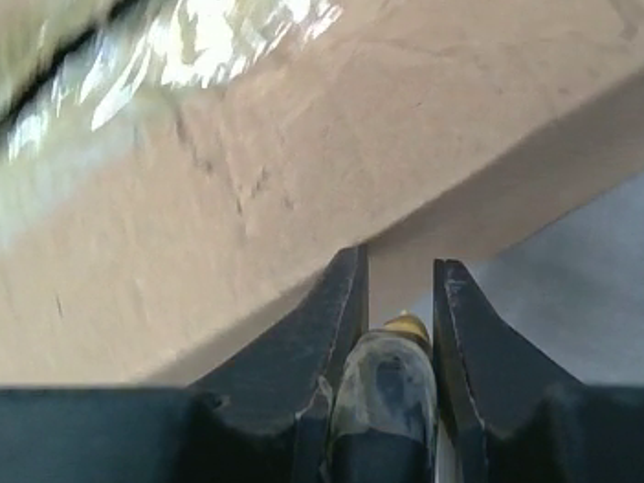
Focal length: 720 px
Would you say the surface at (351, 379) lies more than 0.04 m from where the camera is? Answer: Yes
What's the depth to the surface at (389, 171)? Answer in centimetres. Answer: 14.4 cm
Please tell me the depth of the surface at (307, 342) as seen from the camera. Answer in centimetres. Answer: 9.8 cm
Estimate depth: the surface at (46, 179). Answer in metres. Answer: 0.190 m
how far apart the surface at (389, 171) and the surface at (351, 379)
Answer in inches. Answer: 2.5 in
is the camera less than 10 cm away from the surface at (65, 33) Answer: No
